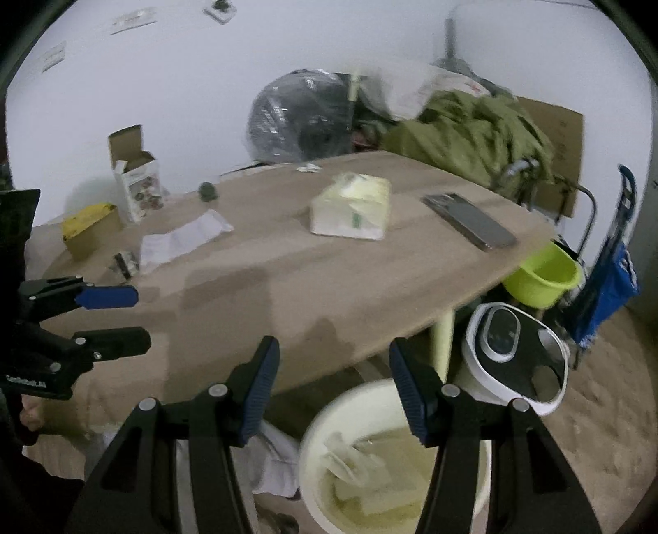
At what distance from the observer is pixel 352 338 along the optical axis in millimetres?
200

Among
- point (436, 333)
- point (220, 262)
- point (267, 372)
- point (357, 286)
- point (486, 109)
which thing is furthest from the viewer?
point (486, 109)

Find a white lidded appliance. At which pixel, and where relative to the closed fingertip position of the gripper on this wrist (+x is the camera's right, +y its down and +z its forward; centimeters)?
[514,349], offset (51.3, 17.4, 42.2)

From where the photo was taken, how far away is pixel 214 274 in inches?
10.90

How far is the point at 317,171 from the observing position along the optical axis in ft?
1.897

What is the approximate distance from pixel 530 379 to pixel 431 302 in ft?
1.937

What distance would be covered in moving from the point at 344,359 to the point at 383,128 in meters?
0.847

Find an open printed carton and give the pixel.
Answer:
[137, 188]

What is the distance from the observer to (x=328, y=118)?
0.687 metres

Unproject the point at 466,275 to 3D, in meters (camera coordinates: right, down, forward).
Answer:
(0.147, 0.000, 0.248)

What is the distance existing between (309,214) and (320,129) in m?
0.484

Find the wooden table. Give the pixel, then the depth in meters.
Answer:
(329,287), 0.250 meters

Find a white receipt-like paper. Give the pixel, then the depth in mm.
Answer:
(180, 240), 351 mm

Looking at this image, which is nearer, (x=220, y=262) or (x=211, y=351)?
(x=211, y=351)

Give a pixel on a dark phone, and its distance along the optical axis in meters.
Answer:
[469,221], 0.320 meters

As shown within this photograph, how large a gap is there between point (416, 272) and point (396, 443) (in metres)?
0.265

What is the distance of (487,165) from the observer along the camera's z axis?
0.538m

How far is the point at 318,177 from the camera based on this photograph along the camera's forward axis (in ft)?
1.763

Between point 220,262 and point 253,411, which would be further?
point 220,262

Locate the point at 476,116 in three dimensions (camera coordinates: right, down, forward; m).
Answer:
(0.478, -0.526, 0.609)

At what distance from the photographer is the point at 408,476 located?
0.272 m

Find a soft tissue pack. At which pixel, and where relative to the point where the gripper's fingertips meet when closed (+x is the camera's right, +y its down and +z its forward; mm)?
[353, 209], offset (24, -115, 163)

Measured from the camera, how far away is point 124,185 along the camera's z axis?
37.0cm
